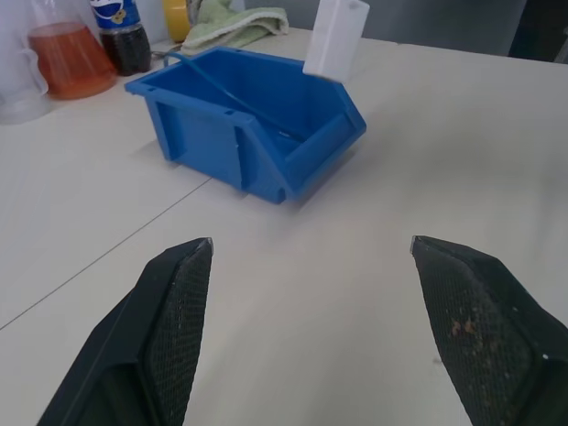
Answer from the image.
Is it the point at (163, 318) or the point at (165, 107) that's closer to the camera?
the point at (163, 318)

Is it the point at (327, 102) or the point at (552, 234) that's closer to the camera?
the point at (552, 234)

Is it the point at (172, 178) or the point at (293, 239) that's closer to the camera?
the point at (293, 239)

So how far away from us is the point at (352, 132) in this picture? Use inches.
about 13 inches

